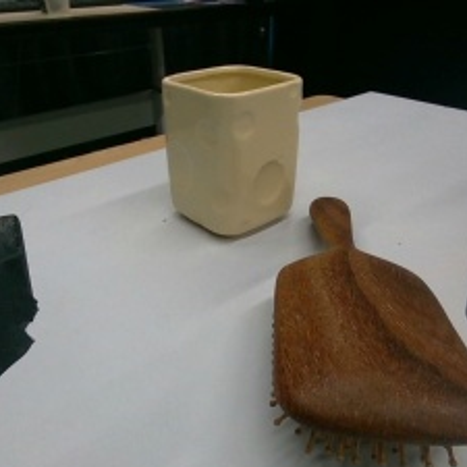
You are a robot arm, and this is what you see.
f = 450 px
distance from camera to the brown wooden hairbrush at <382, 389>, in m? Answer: 0.160
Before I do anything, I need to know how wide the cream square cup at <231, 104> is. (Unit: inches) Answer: 3.9
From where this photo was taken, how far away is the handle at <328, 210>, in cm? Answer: 33.5
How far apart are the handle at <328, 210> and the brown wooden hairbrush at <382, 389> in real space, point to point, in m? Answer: 0.192
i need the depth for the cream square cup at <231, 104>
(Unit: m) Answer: 0.287
